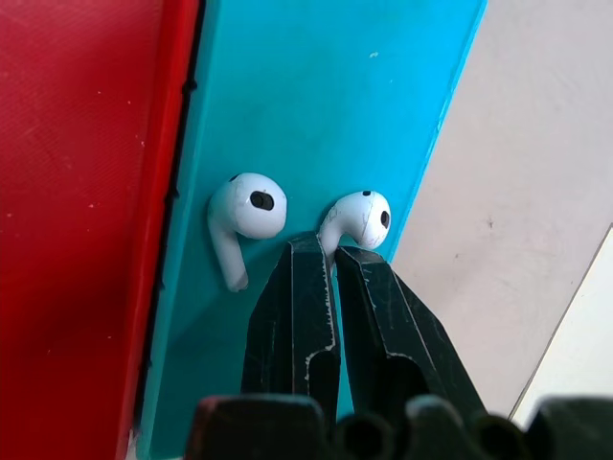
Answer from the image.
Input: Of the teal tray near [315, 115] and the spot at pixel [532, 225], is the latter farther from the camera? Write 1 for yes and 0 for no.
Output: 1
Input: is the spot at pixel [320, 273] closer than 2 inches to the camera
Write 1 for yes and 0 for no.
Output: 0
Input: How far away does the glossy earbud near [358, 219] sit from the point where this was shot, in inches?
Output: 3.7 inches.
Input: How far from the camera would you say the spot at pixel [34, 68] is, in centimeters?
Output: 7.5 centimeters.
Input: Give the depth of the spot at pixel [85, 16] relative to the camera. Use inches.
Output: 3.0 inches.
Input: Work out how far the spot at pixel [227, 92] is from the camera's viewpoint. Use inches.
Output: 3.2 inches.
